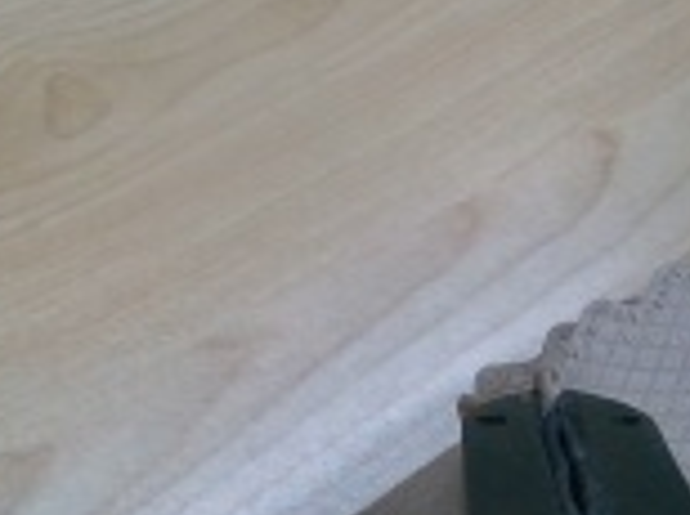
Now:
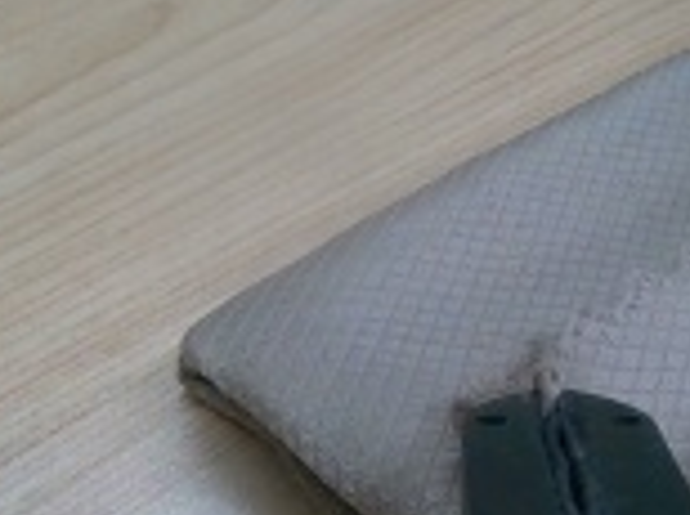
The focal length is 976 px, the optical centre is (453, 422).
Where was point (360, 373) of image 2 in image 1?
out of view
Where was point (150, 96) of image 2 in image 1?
[466, 342]
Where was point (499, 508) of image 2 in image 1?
on the gripper
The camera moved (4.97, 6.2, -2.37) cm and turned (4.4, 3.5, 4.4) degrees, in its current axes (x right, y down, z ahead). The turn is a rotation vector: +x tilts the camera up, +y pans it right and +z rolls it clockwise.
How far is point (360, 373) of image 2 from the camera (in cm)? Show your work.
Match in image 1: out of view, so can't triangulate
Depth ≈ 12.3 cm
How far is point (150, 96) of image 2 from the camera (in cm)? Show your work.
Match in image 1: (466, 342)
Lens distortion: small
Corrected for the turn = (466, 342) rotated by (-4.4, -3.5, -4.4) degrees = (403, 419)
Parallax in y = 419 − 96 = 323 px
Pixels from centre = 419 − 422 = -3 px
Depth = (focal length × move down − pixels from centre × move ahead) ÷ parallax = (976 × 6.2 − (-3) × (-2.37)) ÷ 323 = (6051.2 − 7.11) ÷ 323 = 6044.09 ÷ 323 = 18.7 cm
